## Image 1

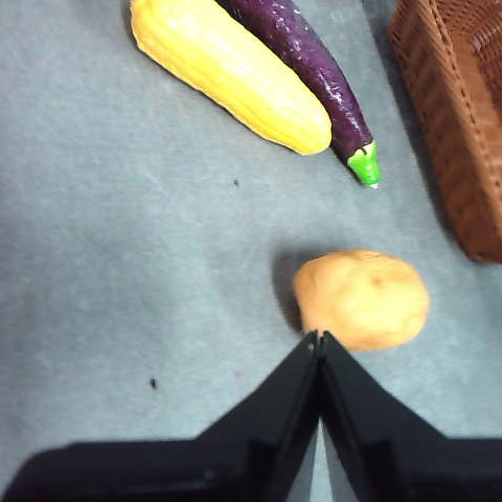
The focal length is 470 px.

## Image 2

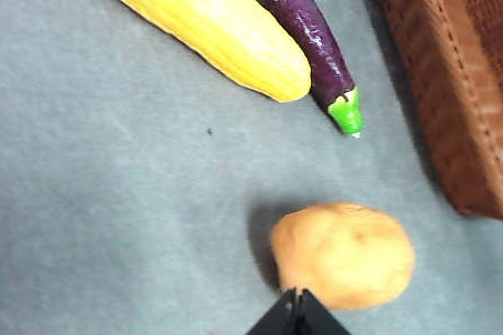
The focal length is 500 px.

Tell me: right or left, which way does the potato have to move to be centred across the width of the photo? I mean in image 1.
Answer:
left
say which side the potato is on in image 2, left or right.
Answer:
right
